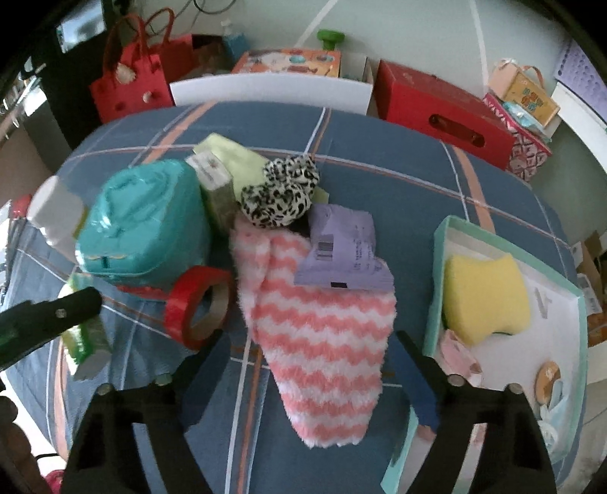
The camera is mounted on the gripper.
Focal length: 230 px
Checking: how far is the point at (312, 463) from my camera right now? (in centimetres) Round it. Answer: ~12 cm.
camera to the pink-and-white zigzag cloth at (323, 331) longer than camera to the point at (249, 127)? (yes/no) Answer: No.
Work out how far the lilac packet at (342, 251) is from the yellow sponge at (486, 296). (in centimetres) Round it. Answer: ~12 cm.
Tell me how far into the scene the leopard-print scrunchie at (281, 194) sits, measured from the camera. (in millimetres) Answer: ~164 mm.
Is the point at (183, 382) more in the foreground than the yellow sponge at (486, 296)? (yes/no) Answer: Yes.
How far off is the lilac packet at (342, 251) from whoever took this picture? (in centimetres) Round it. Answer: ~14 cm.
